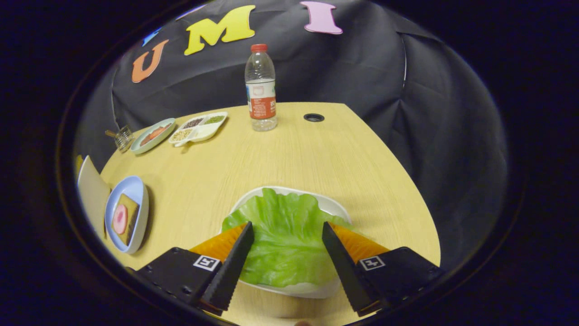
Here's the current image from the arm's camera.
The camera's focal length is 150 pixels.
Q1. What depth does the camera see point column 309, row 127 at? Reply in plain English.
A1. It's 341 mm away.

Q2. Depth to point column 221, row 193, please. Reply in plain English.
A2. Close to 197 mm.

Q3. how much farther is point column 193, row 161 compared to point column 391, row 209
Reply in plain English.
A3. Point column 193, row 161 is farther by 87 mm.

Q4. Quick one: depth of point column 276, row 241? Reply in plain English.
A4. Roughly 133 mm from the viewpoint.

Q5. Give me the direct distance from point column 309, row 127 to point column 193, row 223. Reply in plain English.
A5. Best guess: 327 mm.

